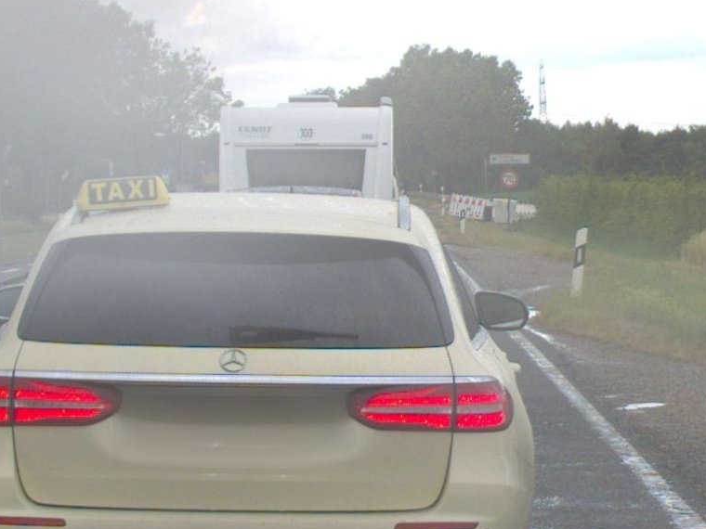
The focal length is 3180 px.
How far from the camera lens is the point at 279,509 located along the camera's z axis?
8973 millimetres

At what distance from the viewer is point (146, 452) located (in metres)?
8.99

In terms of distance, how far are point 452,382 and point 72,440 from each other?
109 cm

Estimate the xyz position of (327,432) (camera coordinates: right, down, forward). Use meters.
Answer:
(-0.07, 0.48, 9.05)

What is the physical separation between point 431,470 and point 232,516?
58cm

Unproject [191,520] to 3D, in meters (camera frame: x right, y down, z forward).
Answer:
(-0.45, 0.72, 8.97)

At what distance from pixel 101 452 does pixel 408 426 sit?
2.85ft

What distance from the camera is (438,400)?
29.3ft

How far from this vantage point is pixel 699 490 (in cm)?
1583

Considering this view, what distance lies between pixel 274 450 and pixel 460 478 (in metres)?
0.53

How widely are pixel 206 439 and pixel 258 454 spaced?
0.16 metres

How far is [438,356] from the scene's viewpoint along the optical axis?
8975 mm

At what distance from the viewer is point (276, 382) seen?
29.4 feet

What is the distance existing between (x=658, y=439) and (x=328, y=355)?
10021 millimetres

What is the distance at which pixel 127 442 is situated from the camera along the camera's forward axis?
899cm

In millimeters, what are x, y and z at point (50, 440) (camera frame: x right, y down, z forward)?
(-855, 494, 9001)

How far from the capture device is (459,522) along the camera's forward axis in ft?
29.5

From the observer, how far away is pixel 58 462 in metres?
9.01
